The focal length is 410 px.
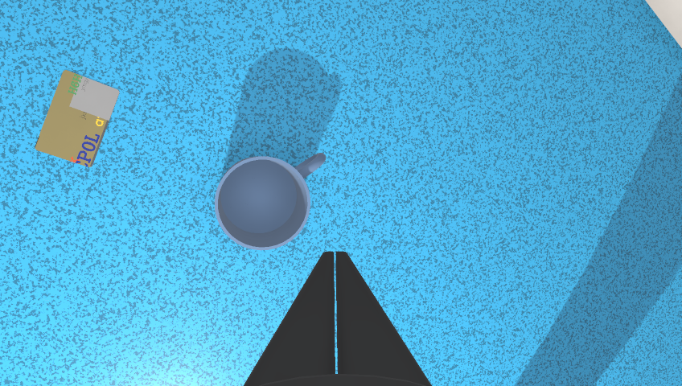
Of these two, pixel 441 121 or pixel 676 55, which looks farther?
pixel 676 55

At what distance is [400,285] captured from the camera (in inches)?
20.61

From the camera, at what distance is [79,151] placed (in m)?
0.419

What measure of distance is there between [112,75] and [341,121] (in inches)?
9.74

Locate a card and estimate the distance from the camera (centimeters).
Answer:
(77, 119), 41.6 centimeters

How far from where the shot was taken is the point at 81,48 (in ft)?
1.353

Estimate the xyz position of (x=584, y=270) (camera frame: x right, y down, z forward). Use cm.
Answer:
(35.5, 11.3, 59.5)

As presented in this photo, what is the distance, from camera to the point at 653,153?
608 millimetres

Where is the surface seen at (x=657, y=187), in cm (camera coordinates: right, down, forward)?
(47.8, -0.8, 61.6)

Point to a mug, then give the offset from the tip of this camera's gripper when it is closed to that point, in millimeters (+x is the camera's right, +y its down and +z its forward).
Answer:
(264,201), offset (-85, -16, 304)

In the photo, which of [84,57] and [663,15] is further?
[663,15]

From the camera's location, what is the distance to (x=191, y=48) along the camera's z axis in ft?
1.436

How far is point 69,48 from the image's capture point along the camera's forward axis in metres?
0.410

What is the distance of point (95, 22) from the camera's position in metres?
0.413

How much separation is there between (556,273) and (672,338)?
0.849 feet

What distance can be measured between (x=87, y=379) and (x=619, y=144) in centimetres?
74.6

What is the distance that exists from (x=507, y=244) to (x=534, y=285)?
0.254 ft

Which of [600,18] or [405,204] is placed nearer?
[405,204]

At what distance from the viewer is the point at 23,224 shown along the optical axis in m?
0.413
